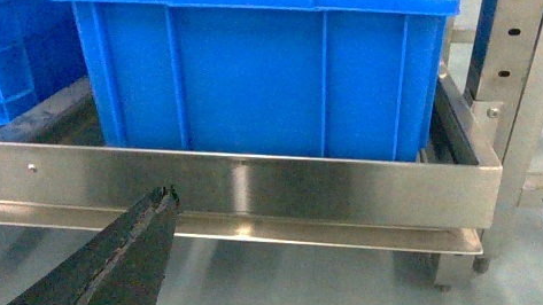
For the next grasp on the blue bin at pixel 270,71, shift left or shift right?

left

Given the gripper's current pointing direction, how far ahead of the fingertips is the blue bin at pixel 270,71?

~284 millimeters

